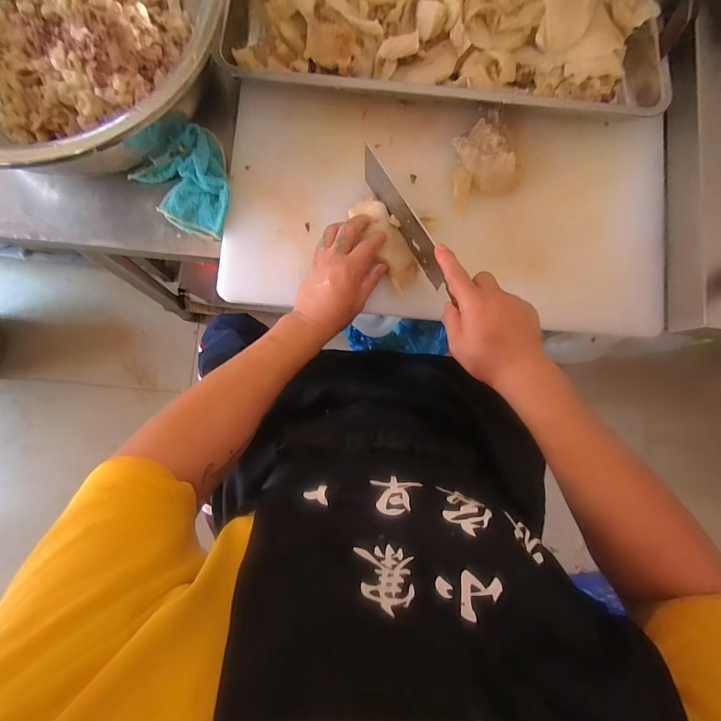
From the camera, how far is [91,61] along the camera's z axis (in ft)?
1.498

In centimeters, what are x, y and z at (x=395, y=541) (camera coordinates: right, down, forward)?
(2.5, 13.0, 27.6)

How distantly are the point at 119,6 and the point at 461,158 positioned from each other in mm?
466

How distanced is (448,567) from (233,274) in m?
0.418

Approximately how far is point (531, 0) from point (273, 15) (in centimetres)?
34.3

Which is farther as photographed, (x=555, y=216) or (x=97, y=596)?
(x=555, y=216)

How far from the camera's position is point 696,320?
47.8 centimetres

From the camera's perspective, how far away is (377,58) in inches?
19.88

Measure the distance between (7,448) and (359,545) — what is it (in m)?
1.430

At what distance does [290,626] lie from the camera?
20.6 centimetres

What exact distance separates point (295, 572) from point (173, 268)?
1235mm

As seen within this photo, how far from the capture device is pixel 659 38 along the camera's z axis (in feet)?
1.757

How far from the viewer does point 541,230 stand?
53.4 centimetres

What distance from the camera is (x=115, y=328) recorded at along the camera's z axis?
1.234m

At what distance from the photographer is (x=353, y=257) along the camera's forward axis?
0.445 m

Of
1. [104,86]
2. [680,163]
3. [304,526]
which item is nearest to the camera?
[304,526]

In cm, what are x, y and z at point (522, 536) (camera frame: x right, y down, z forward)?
(12.5, 13.6, 29.7)

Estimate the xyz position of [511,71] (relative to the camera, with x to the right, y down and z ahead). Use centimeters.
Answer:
(21.0, -40.2, 53.3)

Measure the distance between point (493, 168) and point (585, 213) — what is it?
148mm

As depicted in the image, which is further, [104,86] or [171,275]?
[171,275]

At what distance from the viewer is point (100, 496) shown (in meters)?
0.276

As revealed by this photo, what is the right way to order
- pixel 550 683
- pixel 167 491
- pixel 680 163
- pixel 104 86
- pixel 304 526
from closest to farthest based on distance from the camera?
1. pixel 550 683
2. pixel 304 526
3. pixel 167 491
4. pixel 104 86
5. pixel 680 163
